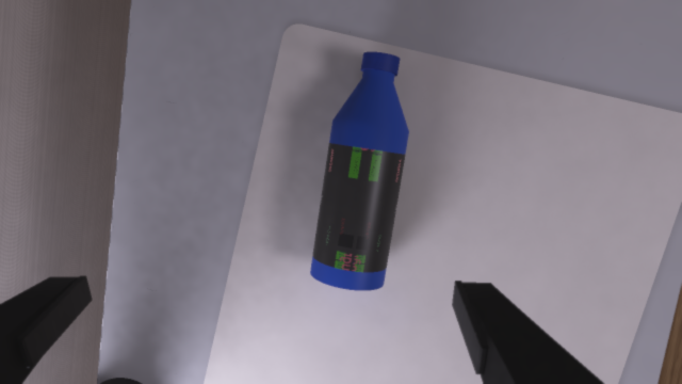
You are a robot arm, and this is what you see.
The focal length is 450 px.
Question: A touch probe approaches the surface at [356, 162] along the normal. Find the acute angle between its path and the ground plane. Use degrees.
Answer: 81

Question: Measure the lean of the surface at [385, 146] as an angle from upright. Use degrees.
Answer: 62

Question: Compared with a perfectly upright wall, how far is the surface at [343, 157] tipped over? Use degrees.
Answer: 60

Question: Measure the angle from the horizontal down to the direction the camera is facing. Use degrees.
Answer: 82

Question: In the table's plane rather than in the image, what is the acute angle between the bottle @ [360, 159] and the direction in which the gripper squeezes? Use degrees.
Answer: 82

